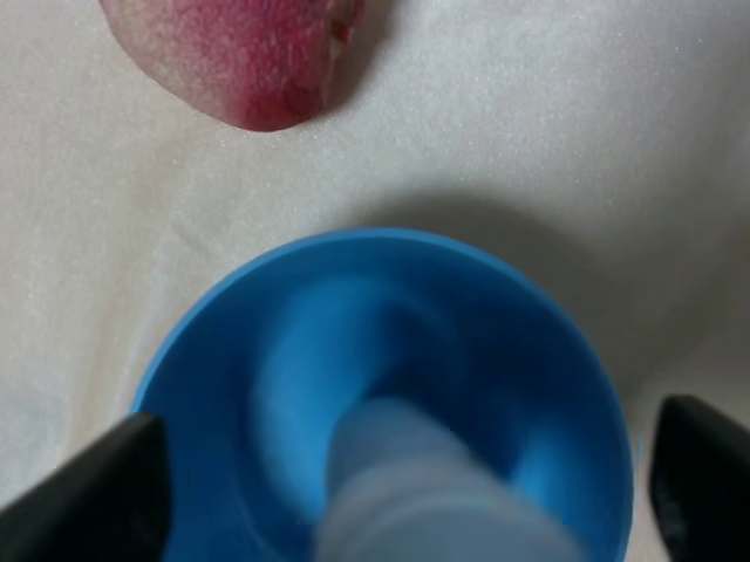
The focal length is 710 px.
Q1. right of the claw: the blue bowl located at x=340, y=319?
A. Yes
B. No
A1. B

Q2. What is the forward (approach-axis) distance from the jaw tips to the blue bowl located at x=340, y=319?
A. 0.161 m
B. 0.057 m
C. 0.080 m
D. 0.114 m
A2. C

